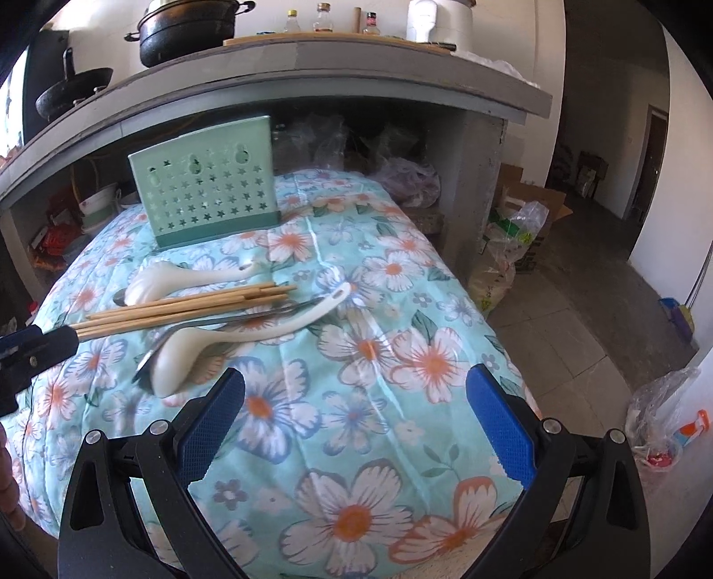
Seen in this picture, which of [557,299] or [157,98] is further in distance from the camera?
[557,299]

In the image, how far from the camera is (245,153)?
0.269 meters

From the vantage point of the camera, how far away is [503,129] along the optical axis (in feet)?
1.711

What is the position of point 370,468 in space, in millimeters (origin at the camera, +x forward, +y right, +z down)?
(127, 9, 94)

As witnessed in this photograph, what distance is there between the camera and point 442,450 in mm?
138

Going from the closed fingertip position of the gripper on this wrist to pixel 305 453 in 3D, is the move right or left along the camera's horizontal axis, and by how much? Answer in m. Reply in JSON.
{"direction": "left", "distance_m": 0.027}

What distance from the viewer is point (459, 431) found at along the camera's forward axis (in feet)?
0.491

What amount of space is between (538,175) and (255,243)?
5.419 feet

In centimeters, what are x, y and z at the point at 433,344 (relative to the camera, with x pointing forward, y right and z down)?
(21.1, 6.4, 4.0)

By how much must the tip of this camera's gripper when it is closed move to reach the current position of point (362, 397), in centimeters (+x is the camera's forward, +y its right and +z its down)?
(3.9, 0.5, 3.0)

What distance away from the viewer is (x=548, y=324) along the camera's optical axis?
2.978ft

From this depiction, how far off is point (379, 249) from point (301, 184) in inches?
9.29

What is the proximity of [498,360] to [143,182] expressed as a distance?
0.432m

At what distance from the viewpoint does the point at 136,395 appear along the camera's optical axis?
0.143m

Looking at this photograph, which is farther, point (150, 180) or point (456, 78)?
point (456, 78)

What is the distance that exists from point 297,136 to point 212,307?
569 mm

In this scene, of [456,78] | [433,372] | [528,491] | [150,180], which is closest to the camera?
[528,491]

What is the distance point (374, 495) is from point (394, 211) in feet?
1.211

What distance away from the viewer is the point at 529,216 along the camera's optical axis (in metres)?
0.707

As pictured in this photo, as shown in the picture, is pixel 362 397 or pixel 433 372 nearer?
pixel 362 397

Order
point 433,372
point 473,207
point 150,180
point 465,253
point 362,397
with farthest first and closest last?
1. point 465,253
2. point 473,207
3. point 150,180
4. point 433,372
5. point 362,397

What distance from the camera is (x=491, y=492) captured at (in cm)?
11.1

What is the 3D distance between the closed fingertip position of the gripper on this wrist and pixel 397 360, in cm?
7.5

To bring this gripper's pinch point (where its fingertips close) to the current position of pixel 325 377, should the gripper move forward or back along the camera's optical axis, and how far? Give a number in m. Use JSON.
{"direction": "forward", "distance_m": 0.048}

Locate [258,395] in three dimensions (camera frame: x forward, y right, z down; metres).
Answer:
(0.159, -0.061, 0.064)

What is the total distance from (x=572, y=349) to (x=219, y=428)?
1.166m

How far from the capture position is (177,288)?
0.777ft
